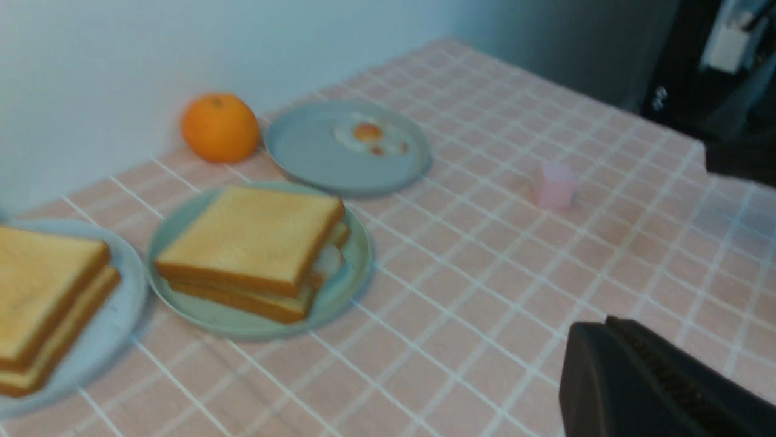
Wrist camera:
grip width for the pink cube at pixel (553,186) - 42 millimetres
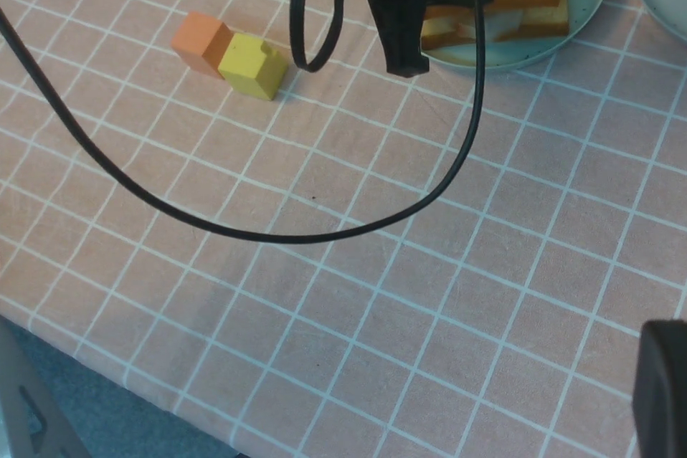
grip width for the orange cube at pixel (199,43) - 41 millimetres
